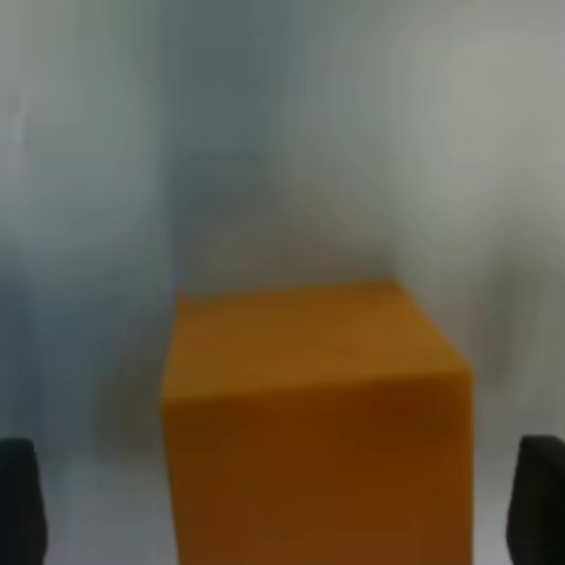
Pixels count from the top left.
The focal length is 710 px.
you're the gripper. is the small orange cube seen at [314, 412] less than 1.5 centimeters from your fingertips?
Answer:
Nope.
